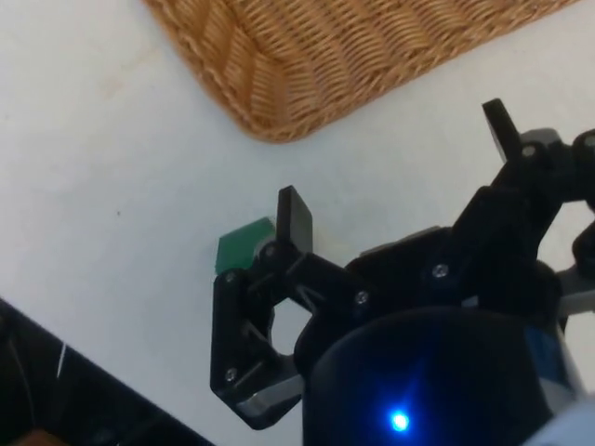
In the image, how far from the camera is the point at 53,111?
0.437m

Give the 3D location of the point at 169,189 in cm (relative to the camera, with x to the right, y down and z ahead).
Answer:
(-11.0, -3.8, 48.0)

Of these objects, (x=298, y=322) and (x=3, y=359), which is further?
(x=3, y=359)

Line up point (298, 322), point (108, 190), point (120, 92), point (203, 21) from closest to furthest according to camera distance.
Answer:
1. point (203, 21)
2. point (120, 92)
3. point (108, 190)
4. point (298, 322)

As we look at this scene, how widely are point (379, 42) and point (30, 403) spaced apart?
3.757ft

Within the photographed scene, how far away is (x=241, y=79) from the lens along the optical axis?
0.379 meters

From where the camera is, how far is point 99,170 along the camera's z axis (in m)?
0.468

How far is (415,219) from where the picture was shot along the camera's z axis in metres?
0.503

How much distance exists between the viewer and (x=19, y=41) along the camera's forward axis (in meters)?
0.405

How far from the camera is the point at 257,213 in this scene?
49.6 cm

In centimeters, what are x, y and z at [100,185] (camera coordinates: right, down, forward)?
(-16.7, -4.0, 47.7)

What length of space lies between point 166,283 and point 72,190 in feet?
0.405

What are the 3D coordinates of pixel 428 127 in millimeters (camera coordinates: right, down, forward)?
(102, -84, 451)

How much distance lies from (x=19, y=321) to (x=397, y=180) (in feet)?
3.433

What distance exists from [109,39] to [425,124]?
24.4 cm

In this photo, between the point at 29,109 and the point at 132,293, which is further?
the point at 132,293

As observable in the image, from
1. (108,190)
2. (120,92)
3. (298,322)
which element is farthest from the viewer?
(298,322)

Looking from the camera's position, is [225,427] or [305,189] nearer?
[305,189]

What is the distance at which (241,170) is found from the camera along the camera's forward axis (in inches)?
18.52

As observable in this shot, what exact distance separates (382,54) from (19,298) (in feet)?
1.362

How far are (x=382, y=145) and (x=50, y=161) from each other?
0.885 ft

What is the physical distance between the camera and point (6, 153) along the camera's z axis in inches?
18.02

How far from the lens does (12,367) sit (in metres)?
1.211
